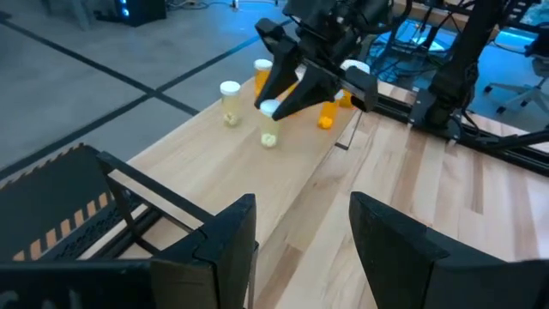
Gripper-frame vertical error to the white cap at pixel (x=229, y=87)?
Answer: 1.7 centimeters up
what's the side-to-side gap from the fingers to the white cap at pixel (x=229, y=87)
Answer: 7.5 centimeters left
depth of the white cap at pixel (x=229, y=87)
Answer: Around 37.3 centimeters
